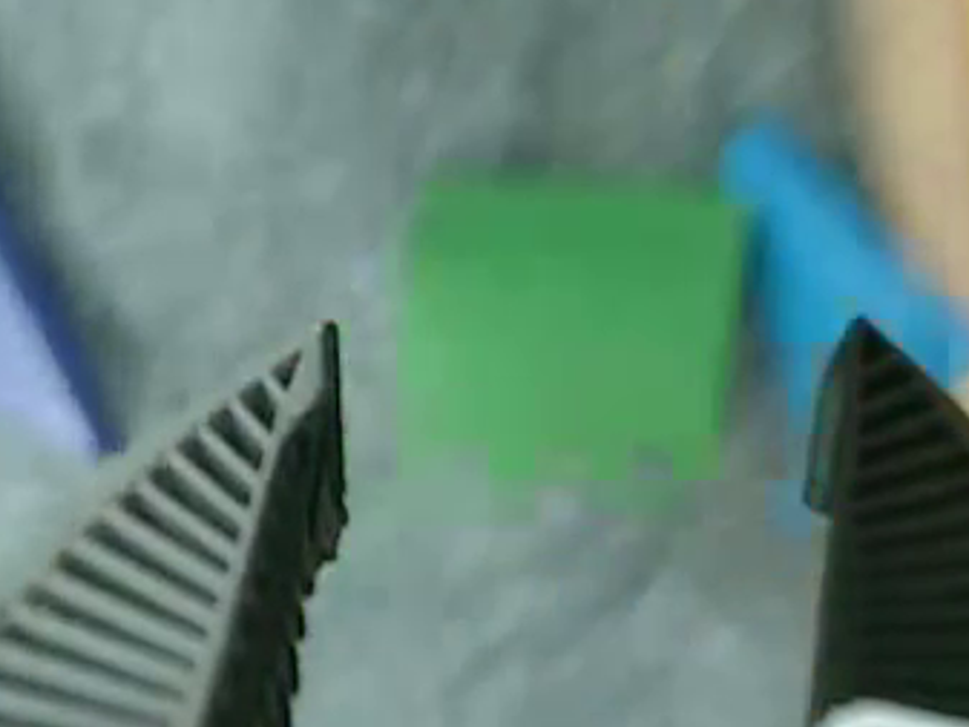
Jaw opening for the green square?
(a) 0.4 inches
(b) 0.7 inches
(c) 1.3 inches
(d) 2.1 inches
c
